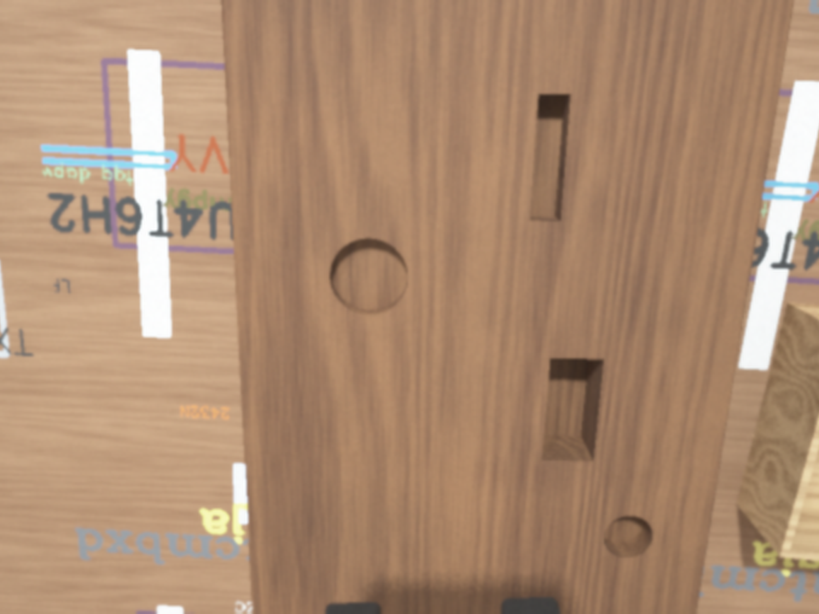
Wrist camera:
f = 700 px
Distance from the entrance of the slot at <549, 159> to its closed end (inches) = 0.2
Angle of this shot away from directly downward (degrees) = 16
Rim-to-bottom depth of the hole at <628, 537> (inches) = 0.2
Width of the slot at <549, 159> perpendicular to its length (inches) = 0.2
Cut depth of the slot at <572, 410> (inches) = 0.4
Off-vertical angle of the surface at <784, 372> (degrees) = 0
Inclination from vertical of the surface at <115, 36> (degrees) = 90
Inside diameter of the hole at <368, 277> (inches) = 0.6
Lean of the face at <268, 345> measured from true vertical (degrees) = 90
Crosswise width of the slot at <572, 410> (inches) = 0.4
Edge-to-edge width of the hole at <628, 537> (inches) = 0.4
